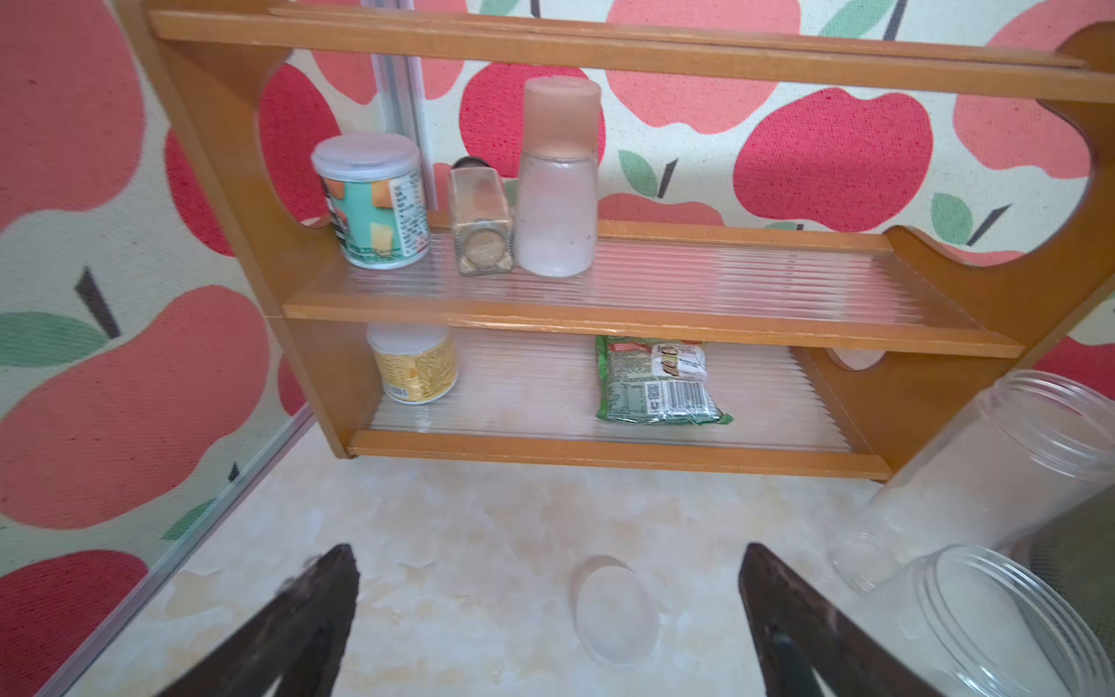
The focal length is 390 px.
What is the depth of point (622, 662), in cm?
25.2
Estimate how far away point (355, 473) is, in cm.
33.9
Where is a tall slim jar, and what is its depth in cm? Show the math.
Position in the image: (555, 207)
Edge pixels: (519, 175), (596, 177)
Apparent size = sqrt((596 - 519)**2 + (177 - 175)**2) = 77 px
Actual size ~ 5.1 cm
Depth = focal length * actual size / apparent size = 390 * 5.1 / 77 = 25.8 cm
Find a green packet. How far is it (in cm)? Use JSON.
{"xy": [652, 371], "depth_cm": 37.9}
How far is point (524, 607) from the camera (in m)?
0.271
